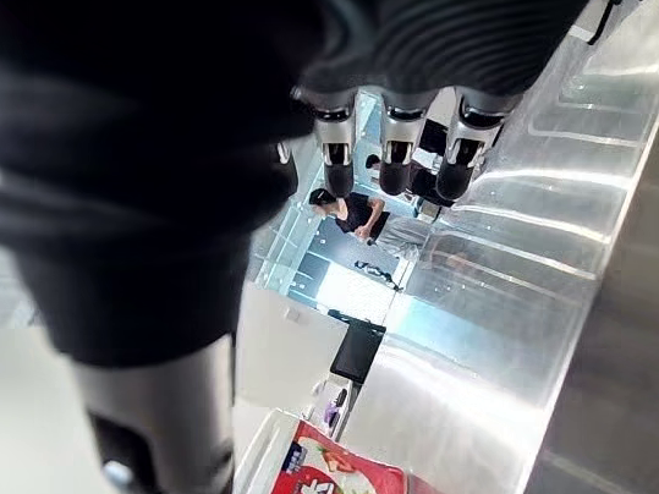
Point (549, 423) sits 0.114 m from the camera.
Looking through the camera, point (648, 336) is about 0.113 m away.
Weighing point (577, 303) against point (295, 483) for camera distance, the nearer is point (577, 303).
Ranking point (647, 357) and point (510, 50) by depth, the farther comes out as point (647, 357).
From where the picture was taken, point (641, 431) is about 0.107 m away.
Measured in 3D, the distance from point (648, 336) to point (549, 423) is 0.041 m.
